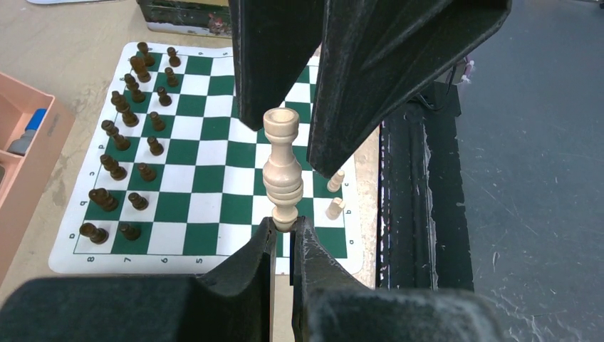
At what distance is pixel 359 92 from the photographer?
3.56 inches

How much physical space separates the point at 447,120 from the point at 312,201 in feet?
0.807

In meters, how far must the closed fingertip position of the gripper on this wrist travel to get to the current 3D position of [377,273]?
0.238

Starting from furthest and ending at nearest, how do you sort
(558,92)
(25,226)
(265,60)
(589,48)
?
(589,48)
(558,92)
(25,226)
(265,60)

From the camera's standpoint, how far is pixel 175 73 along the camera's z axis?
0.440 m

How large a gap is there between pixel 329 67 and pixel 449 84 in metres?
0.481

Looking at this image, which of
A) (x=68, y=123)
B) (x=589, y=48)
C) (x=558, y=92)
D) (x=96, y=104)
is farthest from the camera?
(x=589, y=48)

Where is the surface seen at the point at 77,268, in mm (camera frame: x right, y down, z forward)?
(-237, 97, 313)

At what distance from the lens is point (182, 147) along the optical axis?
0.389 meters

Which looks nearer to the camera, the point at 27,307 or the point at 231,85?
the point at 27,307

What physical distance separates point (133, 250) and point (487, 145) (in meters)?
0.482

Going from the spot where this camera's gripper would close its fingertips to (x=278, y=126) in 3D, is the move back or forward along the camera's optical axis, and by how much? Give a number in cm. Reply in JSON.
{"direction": "back", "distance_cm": 4.1}

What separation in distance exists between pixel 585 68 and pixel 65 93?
0.848m

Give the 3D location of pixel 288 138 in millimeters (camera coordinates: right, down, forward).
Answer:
(-7, -13, 111)

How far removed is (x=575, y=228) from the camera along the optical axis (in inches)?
15.80

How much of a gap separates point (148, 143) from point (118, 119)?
7.6cm

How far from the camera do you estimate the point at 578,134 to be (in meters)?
0.478

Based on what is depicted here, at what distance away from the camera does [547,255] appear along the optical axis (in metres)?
0.379

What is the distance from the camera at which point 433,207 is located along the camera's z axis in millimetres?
390

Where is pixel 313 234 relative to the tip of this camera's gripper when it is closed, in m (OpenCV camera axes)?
(0.011, 0.000, -0.024)

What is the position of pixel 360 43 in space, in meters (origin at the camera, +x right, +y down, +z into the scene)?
(0.014, -0.034, 0.079)

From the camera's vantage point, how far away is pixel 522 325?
1.105ft

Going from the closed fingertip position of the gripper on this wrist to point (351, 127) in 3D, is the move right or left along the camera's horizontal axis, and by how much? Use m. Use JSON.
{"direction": "right", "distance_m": 0.022}

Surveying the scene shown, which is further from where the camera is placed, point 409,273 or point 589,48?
point 589,48

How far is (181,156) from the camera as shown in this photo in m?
0.383

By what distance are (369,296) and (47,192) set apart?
433 mm

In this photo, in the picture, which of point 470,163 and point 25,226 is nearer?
point 25,226
